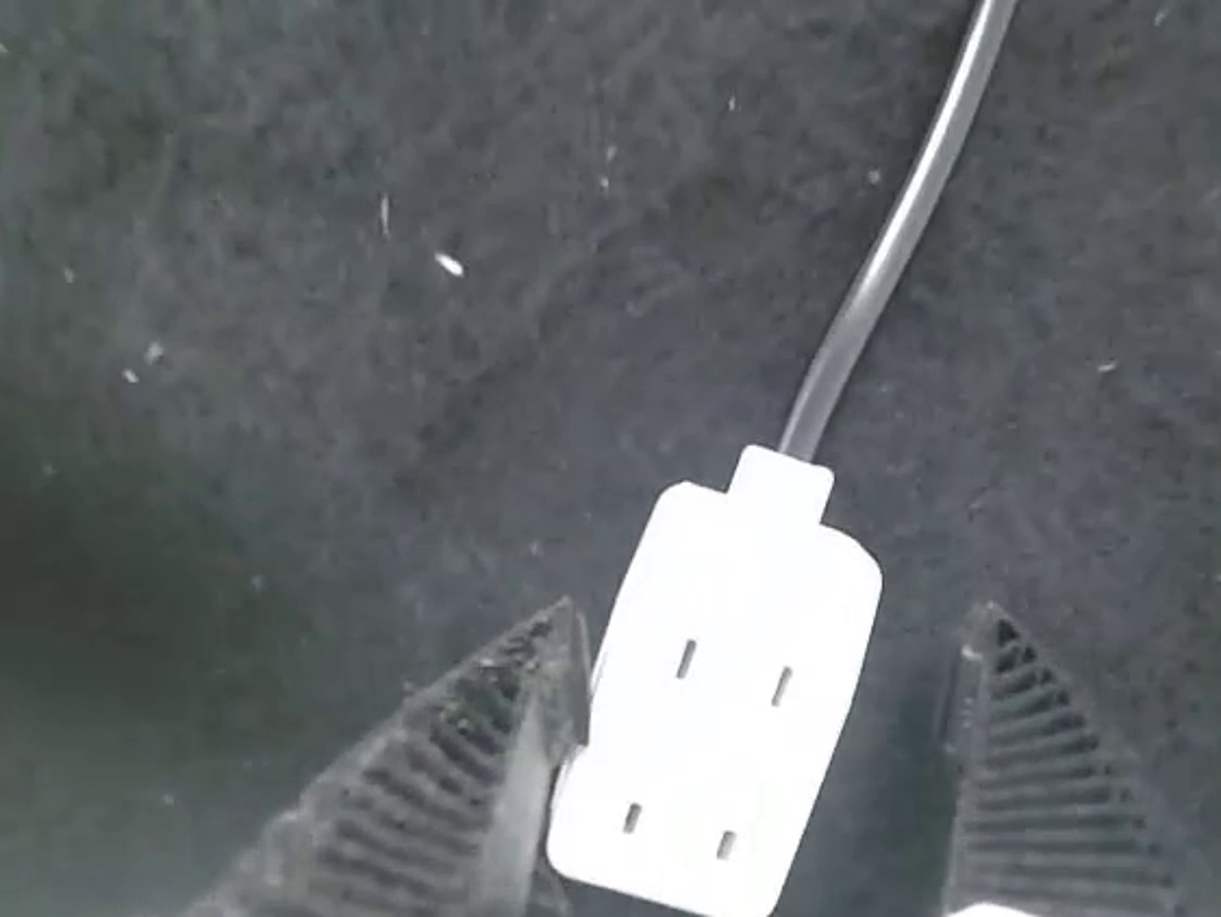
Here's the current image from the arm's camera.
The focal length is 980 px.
Camera-to-white outlet socket block at (722, 696) range?
[A] 16.1 centimetres
[B] 11.4 centimetres
[C] 8.0 centimetres
B
Could you tell me whether the white outlet socket block at (722, 696) would fit into a gap 1 centimetre wide?
[A] Yes
[B] No
B
